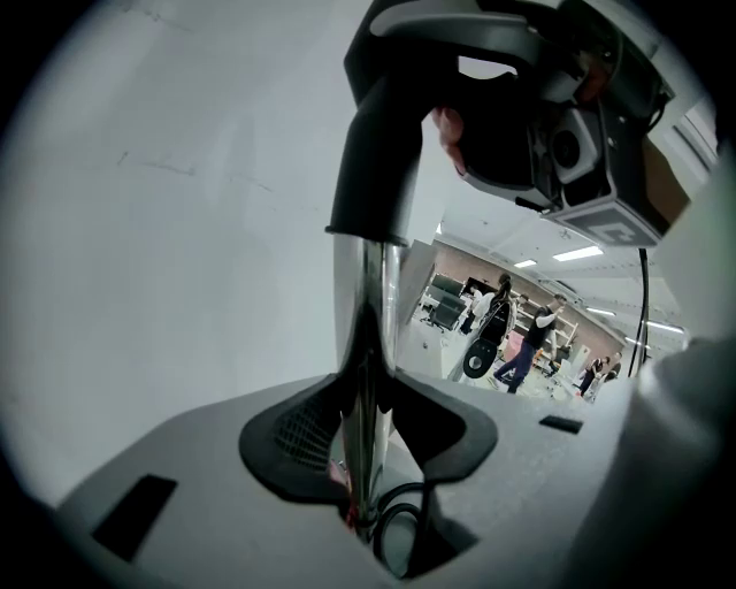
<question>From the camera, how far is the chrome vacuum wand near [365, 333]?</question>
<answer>Looking through the camera, the chrome vacuum wand near [365, 333] is about 0.069 m away.</answer>
